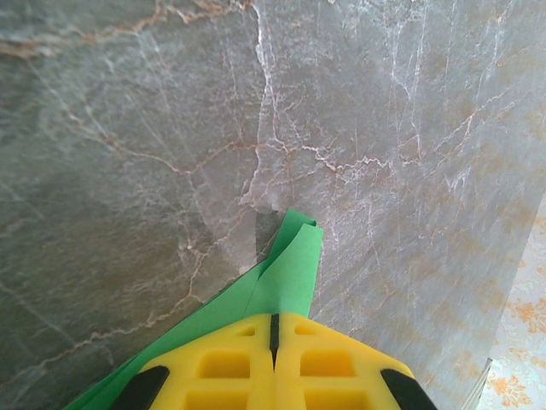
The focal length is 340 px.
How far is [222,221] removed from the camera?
73 millimetres

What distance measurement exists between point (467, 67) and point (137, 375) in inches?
6.41

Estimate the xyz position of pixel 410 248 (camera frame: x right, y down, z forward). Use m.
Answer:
(0.065, 0.019, 0.154)

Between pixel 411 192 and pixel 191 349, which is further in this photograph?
pixel 411 192

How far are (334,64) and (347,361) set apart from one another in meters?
0.069

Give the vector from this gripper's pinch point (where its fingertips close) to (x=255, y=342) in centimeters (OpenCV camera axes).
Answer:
(-0.4, -0.5, -2.0)

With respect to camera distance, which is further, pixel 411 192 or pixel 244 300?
pixel 411 192

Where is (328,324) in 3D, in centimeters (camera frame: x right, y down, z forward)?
(2.1, 4.2, 12.0)

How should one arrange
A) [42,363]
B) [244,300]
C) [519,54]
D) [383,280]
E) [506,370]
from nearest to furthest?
[42,363]
[244,300]
[383,280]
[519,54]
[506,370]

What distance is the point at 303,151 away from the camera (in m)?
0.085

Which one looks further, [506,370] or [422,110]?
[506,370]

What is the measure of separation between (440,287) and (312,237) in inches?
6.17

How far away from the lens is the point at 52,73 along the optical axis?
0.045m

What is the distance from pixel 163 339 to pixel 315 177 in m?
0.054

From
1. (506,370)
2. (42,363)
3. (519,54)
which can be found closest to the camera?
(42,363)

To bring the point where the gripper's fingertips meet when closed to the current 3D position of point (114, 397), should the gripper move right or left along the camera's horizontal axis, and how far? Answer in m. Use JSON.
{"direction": "left", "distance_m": 0.031}

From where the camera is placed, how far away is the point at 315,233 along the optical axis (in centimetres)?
9.4

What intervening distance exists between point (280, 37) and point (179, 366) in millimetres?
69

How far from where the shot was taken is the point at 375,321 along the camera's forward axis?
5.91 inches

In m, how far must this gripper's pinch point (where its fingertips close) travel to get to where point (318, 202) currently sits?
0.038

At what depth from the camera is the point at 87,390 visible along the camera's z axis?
0.202 ft

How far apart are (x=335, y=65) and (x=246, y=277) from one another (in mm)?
57

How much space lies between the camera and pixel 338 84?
87 millimetres

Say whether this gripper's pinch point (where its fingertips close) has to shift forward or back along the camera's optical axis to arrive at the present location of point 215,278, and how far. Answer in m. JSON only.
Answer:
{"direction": "back", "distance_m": 0.018}

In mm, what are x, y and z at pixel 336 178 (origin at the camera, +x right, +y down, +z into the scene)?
(20, -8, 98)

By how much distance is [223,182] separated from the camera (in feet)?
0.230

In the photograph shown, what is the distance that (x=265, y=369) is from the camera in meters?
0.063
